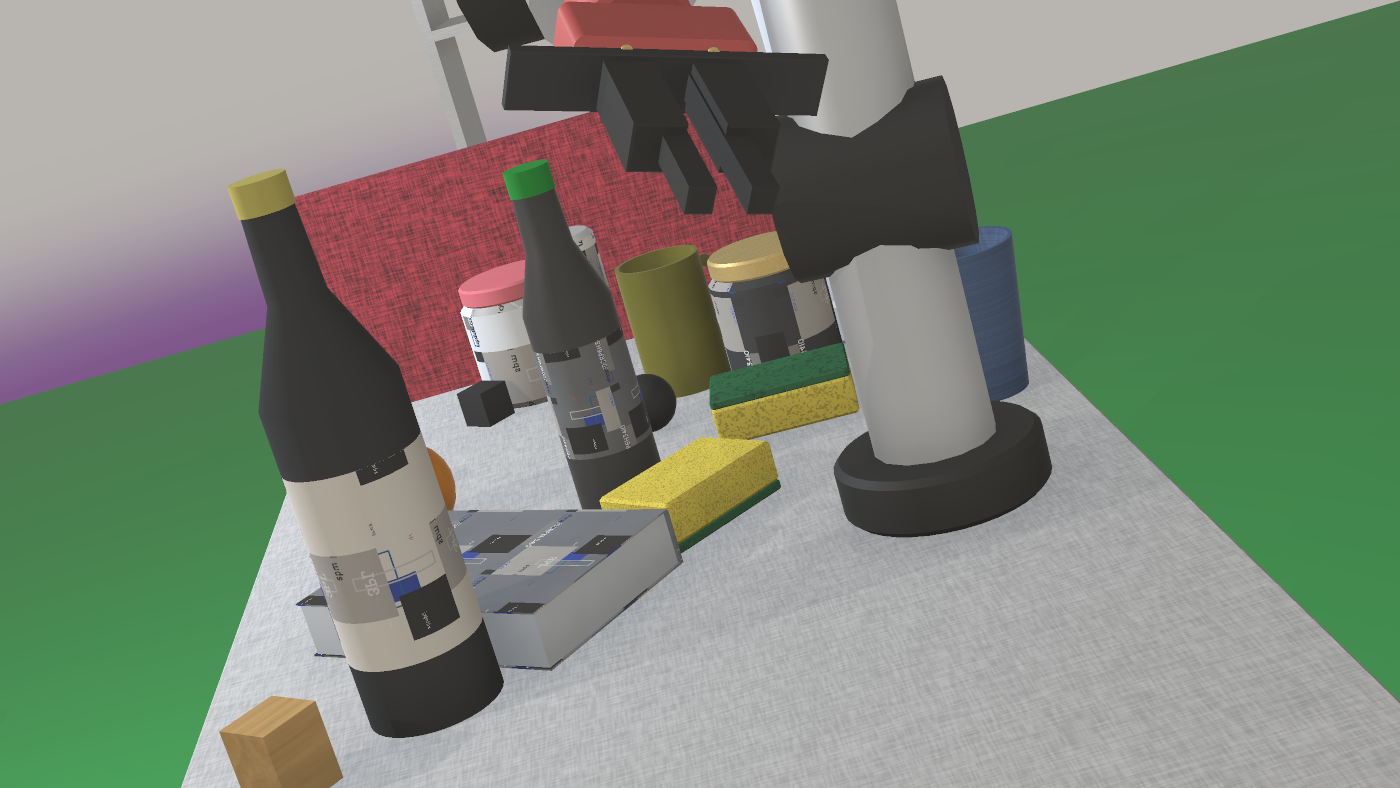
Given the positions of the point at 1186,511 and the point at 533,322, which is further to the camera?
the point at 533,322

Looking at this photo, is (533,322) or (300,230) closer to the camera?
(300,230)

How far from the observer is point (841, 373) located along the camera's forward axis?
4.299 ft

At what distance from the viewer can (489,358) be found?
154.6 centimetres

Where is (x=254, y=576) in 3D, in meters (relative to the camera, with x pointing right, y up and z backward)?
(-0.866, -0.355, -3.731)

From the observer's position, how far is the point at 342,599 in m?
1.000

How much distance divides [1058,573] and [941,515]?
0.099m

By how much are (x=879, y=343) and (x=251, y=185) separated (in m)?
0.354

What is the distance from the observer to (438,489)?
3.331 ft

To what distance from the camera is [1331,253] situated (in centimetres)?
382.0

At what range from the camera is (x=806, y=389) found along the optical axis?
131.4 centimetres

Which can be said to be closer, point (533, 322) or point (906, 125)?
point (906, 125)

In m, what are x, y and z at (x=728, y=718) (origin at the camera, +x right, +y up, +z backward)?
(0.014, -0.159, -0.939)

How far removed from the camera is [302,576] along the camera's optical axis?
1.310m

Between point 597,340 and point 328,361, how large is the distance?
0.953ft

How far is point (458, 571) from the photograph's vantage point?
40.09 inches

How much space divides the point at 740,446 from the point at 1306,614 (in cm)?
42.4
